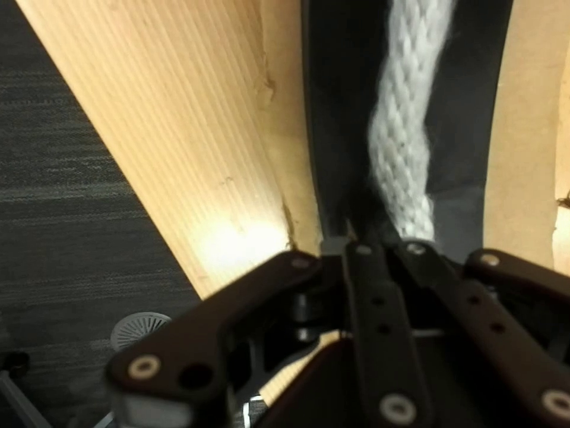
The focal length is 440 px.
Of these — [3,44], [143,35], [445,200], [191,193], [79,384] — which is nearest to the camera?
[445,200]

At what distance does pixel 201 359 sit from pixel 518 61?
6.10 inches

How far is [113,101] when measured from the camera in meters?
0.204

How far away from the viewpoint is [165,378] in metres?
0.080

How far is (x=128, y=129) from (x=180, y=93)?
3.1 centimetres

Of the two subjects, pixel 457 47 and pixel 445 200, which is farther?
pixel 445 200

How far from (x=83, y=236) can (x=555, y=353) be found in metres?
1.304

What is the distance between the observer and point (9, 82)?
102.6cm

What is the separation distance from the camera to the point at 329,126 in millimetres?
144

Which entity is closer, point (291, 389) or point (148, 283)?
point (291, 389)

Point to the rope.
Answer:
(399, 136)

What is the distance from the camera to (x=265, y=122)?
0.159 metres

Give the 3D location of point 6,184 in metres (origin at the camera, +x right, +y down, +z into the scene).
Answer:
(-0.718, -0.076, 1.143)

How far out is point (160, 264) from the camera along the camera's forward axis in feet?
4.341

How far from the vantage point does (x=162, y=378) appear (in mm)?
80

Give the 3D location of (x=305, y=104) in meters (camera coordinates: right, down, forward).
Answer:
(0.007, -0.037, 0.147)

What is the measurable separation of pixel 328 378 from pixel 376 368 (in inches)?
0.50

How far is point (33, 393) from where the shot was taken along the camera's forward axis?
1485 millimetres
